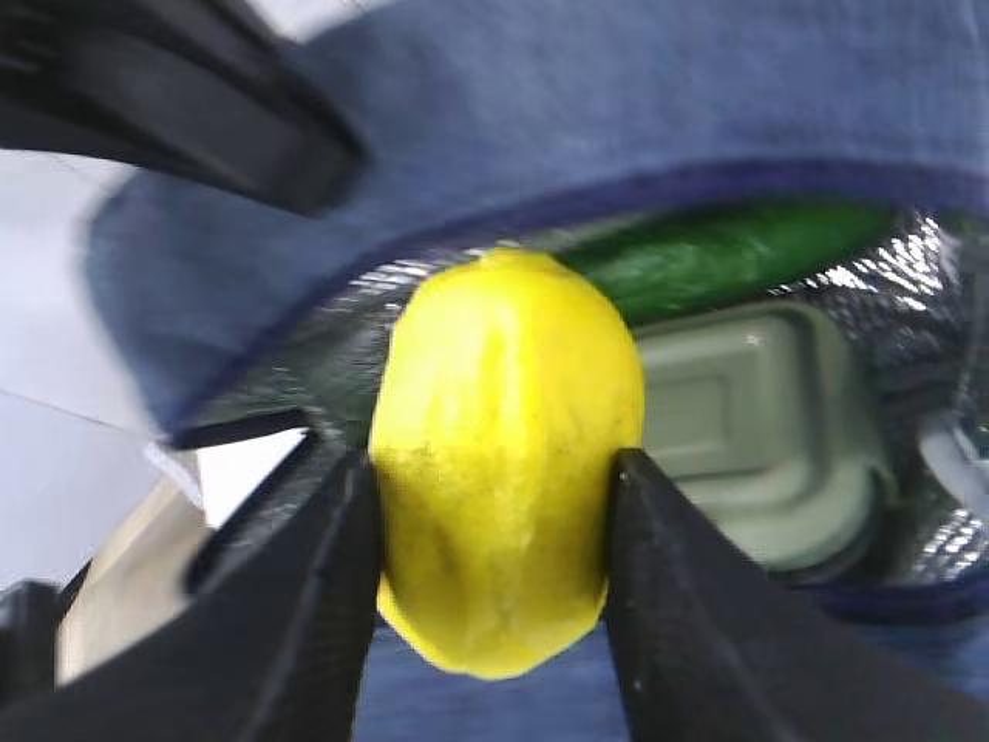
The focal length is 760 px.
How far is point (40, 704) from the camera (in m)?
0.061
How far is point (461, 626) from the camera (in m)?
0.108
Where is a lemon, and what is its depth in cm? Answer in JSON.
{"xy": [513, 394], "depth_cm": 10.3}
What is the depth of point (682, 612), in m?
0.080
